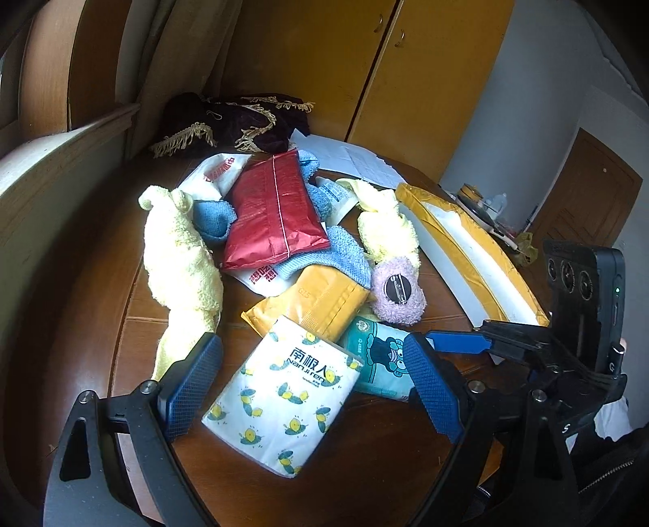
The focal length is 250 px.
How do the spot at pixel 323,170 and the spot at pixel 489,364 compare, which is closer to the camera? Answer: spot at pixel 489,364
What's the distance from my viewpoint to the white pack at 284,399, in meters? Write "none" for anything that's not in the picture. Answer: 0.102
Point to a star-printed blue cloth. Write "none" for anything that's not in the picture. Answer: none
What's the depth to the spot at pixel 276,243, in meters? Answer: 0.179
